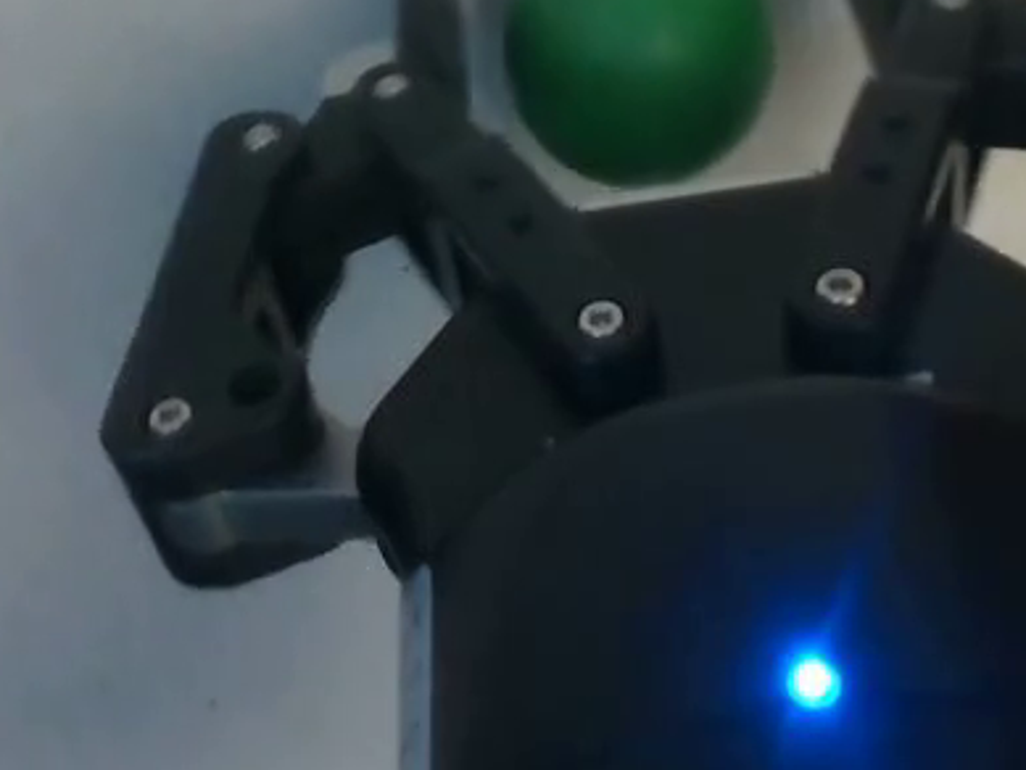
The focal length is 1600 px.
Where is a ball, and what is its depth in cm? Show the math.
Position in the image: (639, 43)
Edge pixels: (505, 57), (773, 36)
Size in pixels = sqrt((773 - 505)^2 + (57 - 36)^2) = 269 px
Physical size: about 4.2 cm
Depth = focal length * physical size / size in pixels = 1600 * 4.2 / 269 = 25.0 cm
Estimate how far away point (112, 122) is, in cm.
28.7
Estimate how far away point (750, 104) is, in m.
0.249
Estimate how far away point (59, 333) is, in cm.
31.6
